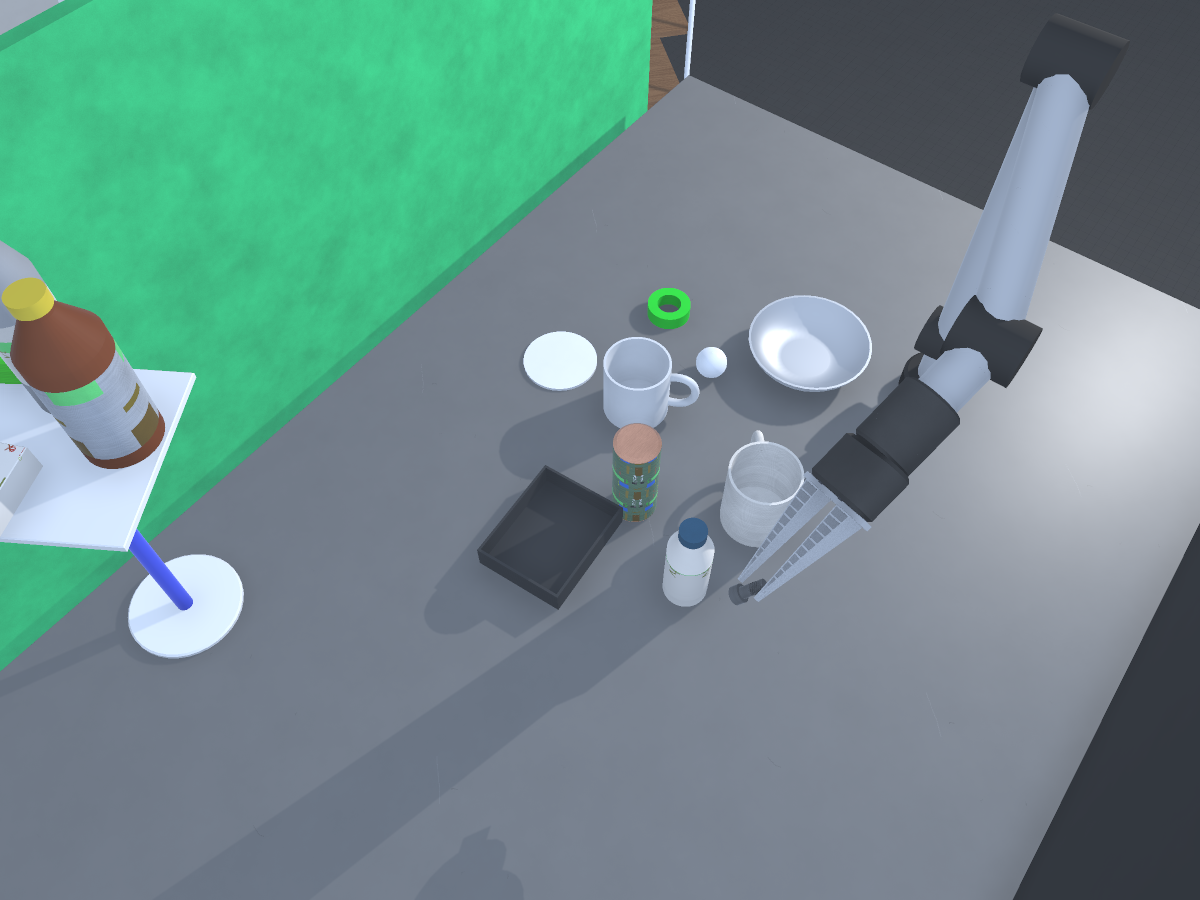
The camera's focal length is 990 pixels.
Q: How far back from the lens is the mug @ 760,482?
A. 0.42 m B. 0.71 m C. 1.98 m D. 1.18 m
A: D.
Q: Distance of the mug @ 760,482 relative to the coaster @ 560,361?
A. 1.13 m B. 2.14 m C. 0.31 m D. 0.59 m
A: C.
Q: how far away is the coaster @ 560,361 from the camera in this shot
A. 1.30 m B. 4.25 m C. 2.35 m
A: A.
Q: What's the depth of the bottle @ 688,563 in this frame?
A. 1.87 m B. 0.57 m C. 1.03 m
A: C.
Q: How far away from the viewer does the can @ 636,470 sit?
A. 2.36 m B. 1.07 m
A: B.
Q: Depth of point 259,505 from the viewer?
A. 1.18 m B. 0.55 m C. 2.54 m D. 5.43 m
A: A.
